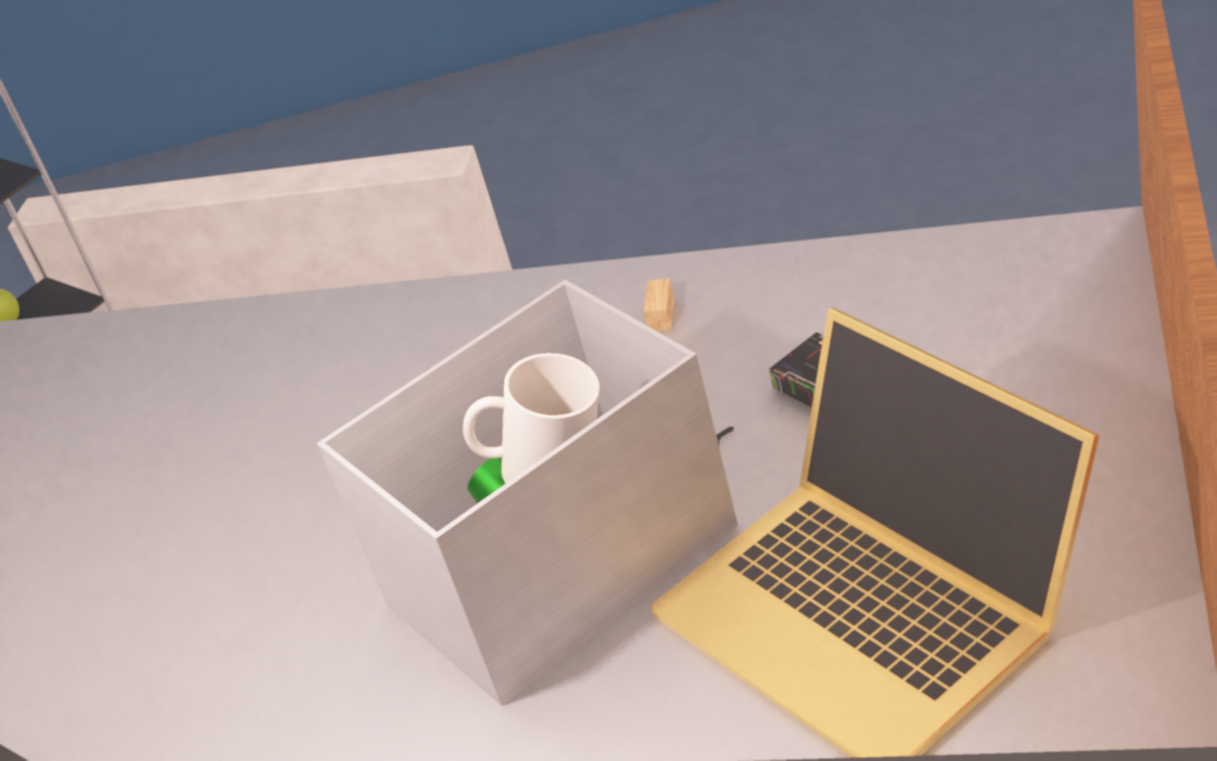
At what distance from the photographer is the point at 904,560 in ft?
5.43

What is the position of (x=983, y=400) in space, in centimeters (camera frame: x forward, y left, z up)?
(156.2, -33.0, -1.8)

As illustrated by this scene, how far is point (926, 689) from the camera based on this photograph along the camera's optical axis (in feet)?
5.03

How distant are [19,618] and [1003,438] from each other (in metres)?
1.05

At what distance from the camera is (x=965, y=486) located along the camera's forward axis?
1596 millimetres

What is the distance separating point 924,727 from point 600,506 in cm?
34.9

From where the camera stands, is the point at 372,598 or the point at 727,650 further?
the point at 372,598

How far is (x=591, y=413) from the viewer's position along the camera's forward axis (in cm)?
159.9

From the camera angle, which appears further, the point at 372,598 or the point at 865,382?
the point at 372,598

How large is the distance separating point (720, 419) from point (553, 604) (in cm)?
34.6

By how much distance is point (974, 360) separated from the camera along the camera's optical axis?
187.2cm

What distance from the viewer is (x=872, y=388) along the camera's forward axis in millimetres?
1664

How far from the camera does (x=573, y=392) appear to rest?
1656 mm

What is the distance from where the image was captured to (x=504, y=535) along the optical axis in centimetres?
155.9

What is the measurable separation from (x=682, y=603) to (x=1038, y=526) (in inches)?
13.51

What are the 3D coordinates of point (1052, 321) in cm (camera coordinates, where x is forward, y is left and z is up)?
(189.2, -47.2, 6.2)

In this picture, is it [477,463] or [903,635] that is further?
[477,463]

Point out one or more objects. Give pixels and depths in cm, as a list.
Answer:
- mug [541,395]: 166.6 cm
- laptop [897,550]: 166.8 cm
